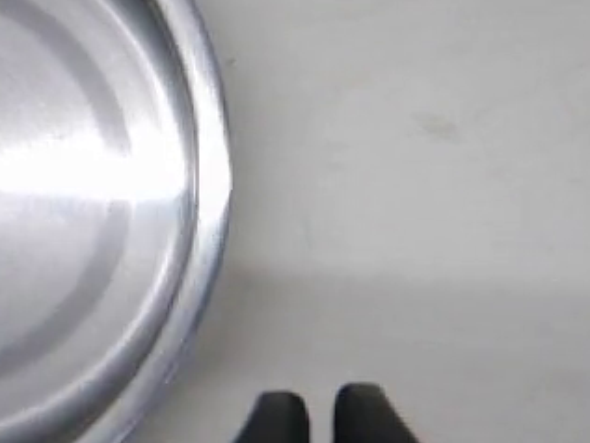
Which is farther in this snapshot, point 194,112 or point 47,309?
point 47,309

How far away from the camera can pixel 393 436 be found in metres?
0.099

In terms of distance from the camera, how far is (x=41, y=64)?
252 mm

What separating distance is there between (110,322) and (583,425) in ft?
0.427

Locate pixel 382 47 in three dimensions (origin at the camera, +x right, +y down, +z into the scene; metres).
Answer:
(0.024, -0.047, 0.251)

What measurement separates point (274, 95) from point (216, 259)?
59 mm

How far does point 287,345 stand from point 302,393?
14 millimetres

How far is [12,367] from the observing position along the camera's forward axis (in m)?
0.248

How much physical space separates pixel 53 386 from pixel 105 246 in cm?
4.0

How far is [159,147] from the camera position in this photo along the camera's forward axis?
9.82 inches

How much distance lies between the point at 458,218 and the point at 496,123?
2.8 centimetres

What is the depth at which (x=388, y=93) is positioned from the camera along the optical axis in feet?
0.823

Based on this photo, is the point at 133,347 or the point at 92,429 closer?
the point at 92,429

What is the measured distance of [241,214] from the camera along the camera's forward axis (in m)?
0.250

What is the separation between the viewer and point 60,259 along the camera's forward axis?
0.821ft

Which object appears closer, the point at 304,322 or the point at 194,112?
the point at 194,112

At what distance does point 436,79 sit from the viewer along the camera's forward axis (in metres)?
0.251

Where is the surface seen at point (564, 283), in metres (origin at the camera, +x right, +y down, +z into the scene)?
(0.073, 0.017, 0.248)

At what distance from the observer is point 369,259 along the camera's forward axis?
24.9cm

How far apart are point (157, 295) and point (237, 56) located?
6.8 cm

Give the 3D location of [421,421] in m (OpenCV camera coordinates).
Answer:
(0.034, 0.054, 0.247)
